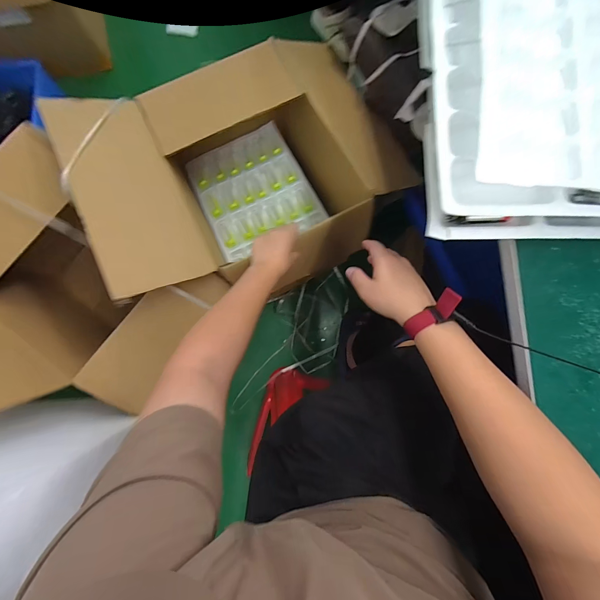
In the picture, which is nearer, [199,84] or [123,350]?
[123,350]

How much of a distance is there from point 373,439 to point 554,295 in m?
0.298

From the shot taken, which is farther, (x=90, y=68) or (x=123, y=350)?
(x=90, y=68)

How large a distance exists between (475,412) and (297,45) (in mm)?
895

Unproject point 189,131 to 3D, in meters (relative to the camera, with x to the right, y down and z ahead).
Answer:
(-0.266, -0.404, 0.707)

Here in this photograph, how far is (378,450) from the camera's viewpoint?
435mm

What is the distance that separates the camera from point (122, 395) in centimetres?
64.5

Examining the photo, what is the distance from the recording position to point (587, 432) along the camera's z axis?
0.319m

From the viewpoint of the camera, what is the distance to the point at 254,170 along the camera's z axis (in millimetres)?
930

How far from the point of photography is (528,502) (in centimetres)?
25.0

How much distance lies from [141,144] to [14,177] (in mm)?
326

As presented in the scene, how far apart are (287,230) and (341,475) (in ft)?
1.426

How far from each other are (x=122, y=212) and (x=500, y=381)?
69.1 cm

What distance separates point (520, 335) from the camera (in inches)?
12.96

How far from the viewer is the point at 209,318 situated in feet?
1.332

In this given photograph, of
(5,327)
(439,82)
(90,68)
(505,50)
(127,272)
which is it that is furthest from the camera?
(90,68)

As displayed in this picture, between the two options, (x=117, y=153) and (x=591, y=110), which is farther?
(x=117, y=153)

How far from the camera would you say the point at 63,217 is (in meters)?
0.673

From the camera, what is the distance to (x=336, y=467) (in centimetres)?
42.0

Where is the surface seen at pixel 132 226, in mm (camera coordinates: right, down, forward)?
(-341, -150, 603)

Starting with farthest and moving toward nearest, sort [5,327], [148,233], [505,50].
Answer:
[5,327], [148,233], [505,50]

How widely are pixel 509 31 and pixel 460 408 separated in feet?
1.178

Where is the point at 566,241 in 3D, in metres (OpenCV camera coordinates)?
(0.293, -0.064, 0.323)
